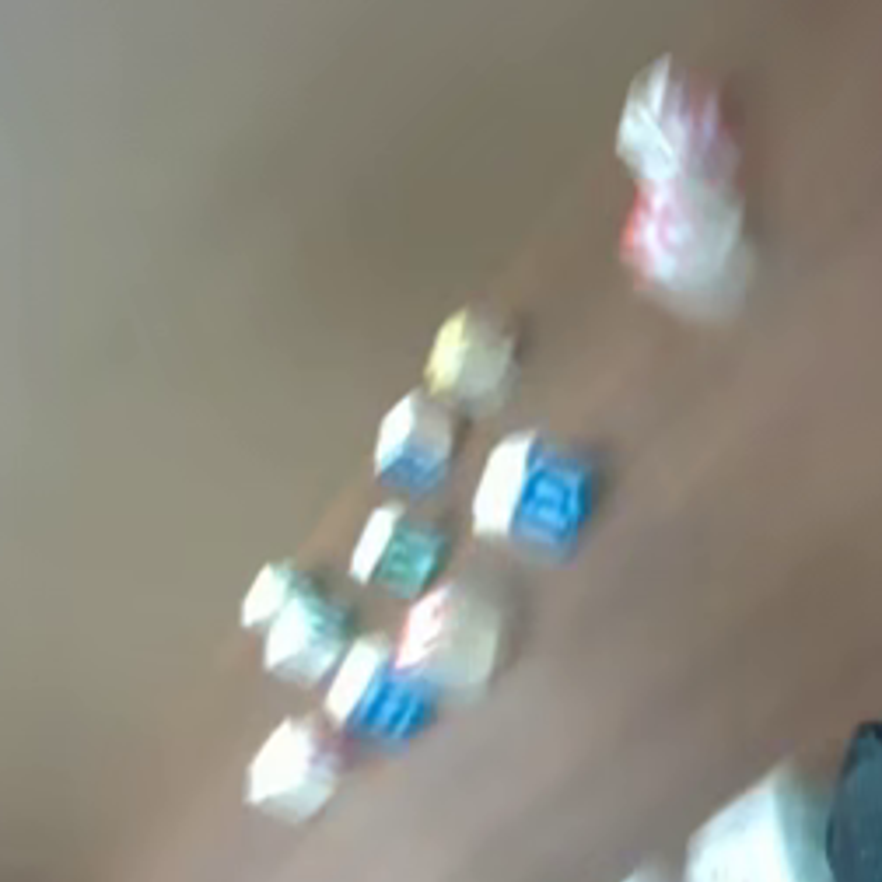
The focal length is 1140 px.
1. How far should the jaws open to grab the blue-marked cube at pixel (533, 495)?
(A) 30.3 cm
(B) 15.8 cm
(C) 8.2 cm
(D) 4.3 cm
(D) 4.3 cm
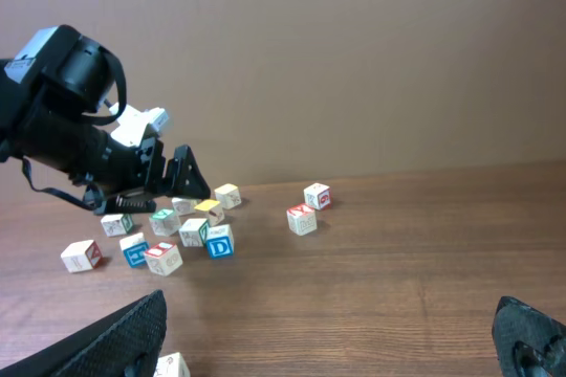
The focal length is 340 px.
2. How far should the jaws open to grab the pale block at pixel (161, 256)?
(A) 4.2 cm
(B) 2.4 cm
(A) 4.2 cm
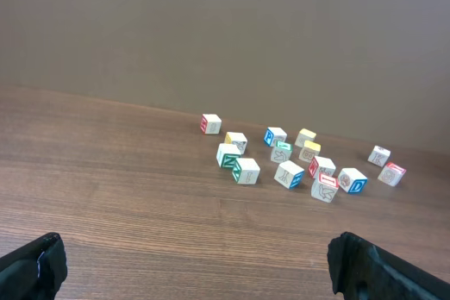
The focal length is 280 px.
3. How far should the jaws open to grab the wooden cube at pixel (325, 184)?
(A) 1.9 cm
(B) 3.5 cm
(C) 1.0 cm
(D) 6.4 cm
(B) 3.5 cm
